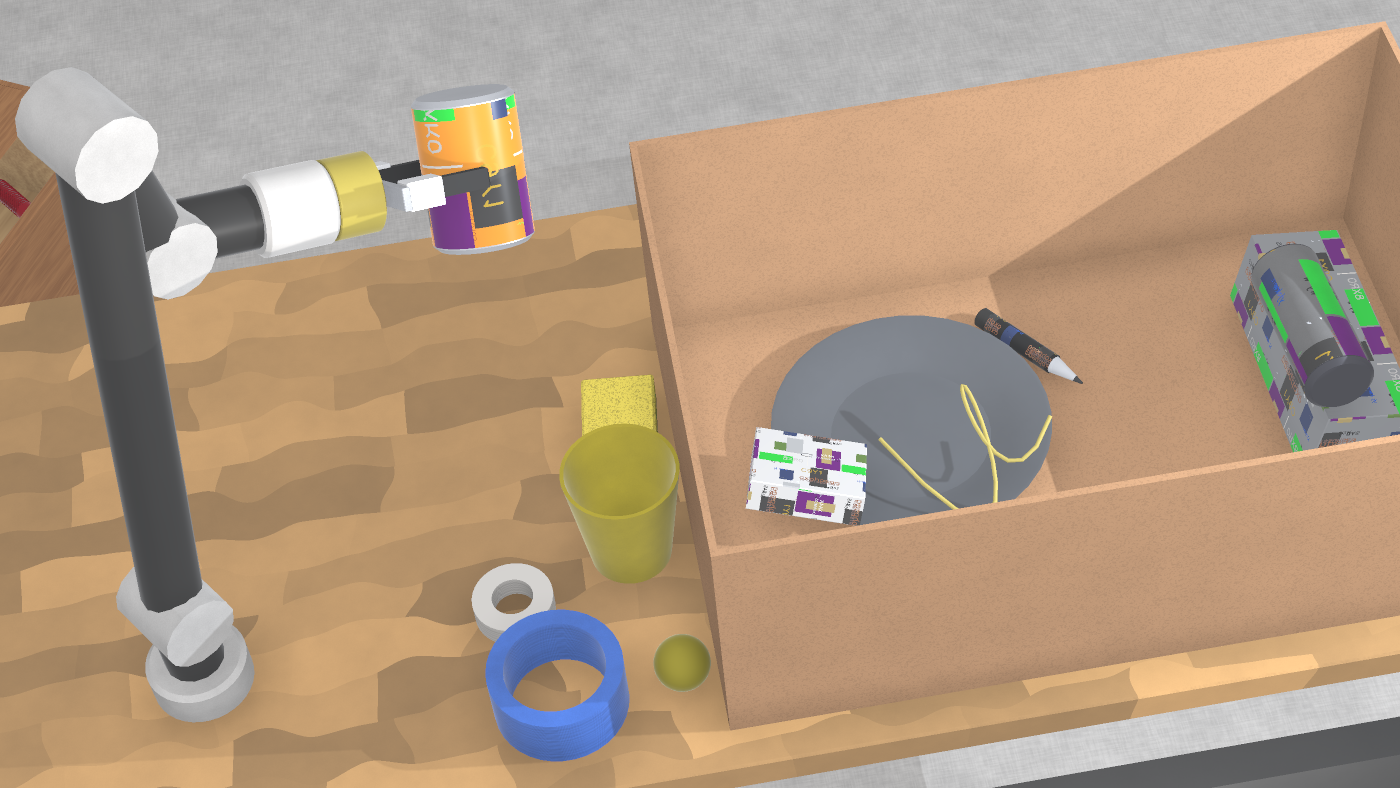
As the crow flies, the box seen at (807, 476) to the plate seen at (920, 411) is 15 cm.
The plate seen at (920, 411) has a depth from the camera of 195 cm.
By my estimate, the box seen at (807, 476) is 185 cm from the camera.
By my estimate, the spot at pixel (770, 305) is 203 cm from the camera.
